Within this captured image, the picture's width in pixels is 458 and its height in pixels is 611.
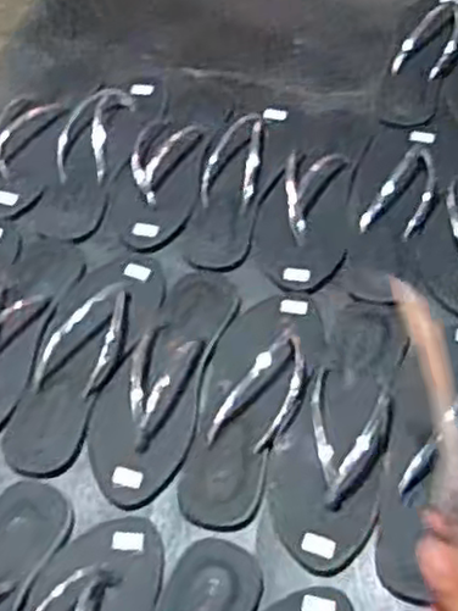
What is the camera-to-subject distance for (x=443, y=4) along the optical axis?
1.00 metres

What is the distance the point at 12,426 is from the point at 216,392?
0.619 feet

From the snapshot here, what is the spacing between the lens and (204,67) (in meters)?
1.04

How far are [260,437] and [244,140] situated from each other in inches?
13.35

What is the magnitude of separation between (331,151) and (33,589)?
52.5 centimetres

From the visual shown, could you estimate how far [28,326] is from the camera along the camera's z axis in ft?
2.72

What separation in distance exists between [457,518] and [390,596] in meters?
0.16

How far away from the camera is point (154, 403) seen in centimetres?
75.0

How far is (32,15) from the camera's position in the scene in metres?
1.09

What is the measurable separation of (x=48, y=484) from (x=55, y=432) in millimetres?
49

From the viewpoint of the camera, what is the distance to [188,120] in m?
0.95

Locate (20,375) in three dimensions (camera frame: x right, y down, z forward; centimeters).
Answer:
(-19.8, 6.4, 80.5)

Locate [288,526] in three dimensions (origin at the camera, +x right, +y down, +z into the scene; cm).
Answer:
(5.0, 18.1, 71.0)

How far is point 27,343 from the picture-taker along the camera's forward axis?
81.9cm

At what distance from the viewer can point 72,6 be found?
1075 mm

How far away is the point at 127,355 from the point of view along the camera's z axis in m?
0.79

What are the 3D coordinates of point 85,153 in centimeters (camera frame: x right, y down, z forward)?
(-15.8, -17.0, 92.2)
